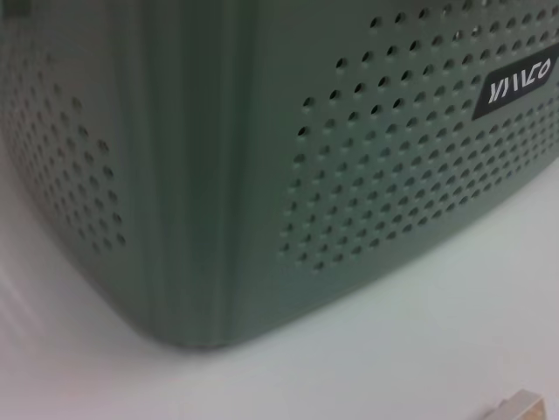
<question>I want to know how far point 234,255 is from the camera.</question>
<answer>Somewhere near 18.3 centimetres.</answer>
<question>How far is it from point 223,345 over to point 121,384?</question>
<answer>approx 4.4 centimetres</answer>
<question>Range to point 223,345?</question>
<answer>I'd estimate 23.5 centimetres.</answer>
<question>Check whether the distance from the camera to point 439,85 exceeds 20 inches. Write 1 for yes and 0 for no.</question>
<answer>0</answer>
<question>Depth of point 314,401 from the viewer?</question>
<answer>22.0 centimetres, roughly.</answer>
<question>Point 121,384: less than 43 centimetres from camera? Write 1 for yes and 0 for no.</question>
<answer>1</answer>
